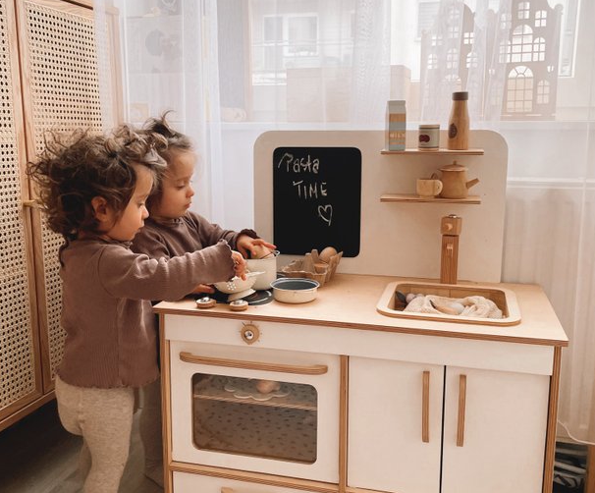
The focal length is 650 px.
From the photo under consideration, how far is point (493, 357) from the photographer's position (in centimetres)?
132

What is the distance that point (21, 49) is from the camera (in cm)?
168

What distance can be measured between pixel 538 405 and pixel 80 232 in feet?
3.38

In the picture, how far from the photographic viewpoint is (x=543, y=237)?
5.64ft

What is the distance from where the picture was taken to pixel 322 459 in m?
1.47

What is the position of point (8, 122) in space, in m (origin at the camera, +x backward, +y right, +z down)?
(-1.65, -0.73, -0.31)

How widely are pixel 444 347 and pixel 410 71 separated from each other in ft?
2.56

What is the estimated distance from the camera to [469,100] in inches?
65.9

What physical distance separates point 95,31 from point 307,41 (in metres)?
0.63

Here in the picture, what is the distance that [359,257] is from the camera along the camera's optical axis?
180 centimetres

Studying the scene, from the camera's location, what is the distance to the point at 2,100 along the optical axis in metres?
1.63

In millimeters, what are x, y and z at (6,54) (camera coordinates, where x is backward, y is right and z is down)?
(-1634, -727, -480)

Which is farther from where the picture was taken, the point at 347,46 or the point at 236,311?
the point at 347,46

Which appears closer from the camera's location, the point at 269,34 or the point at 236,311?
the point at 236,311

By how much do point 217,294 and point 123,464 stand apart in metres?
0.45

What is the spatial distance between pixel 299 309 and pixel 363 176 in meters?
0.48

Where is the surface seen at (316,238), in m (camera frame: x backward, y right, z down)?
(-1.82, 0.05, -0.02)

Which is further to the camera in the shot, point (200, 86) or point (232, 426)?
point (200, 86)

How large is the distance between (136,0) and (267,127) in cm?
54

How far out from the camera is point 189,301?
1.54 meters

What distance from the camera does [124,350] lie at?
1.47 m
